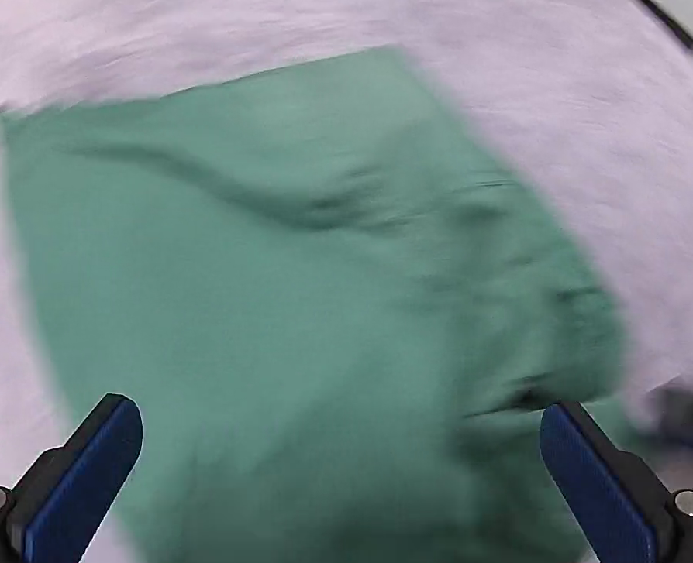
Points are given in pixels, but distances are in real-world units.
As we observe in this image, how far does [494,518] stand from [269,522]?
0.095 metres

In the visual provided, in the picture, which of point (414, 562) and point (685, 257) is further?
point (685, 257)

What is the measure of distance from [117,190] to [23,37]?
0.264m

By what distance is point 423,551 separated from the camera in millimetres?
178

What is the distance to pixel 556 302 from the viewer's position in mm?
225

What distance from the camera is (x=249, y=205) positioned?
0.761 feet

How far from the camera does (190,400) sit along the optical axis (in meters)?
0.193

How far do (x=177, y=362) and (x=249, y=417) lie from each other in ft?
0.134

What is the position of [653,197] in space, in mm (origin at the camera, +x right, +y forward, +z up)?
(228, 299, 59)

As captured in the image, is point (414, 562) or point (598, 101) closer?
point (414, 562)

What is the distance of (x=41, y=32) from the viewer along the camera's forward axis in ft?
1.068

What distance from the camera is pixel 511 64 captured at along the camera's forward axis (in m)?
0.336

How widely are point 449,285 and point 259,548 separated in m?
0.146

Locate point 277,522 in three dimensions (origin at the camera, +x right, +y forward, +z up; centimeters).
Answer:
(-2.7, 17.6, -9.8)

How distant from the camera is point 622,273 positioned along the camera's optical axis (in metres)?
0.278

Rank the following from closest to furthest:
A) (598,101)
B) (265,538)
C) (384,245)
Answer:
1. (265,538)
2. (384,245)
3. (598,101)

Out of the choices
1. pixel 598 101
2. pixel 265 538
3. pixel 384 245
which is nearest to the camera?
pixel 265 538

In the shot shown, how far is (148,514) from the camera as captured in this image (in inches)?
6.78

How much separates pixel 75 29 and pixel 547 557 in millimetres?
495

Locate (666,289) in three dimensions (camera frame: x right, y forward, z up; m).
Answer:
(0.218, 0.275, -0.008)

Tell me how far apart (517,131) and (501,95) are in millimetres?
34

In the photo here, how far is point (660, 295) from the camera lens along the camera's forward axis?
0.273 metres

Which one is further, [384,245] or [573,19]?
[573,19]
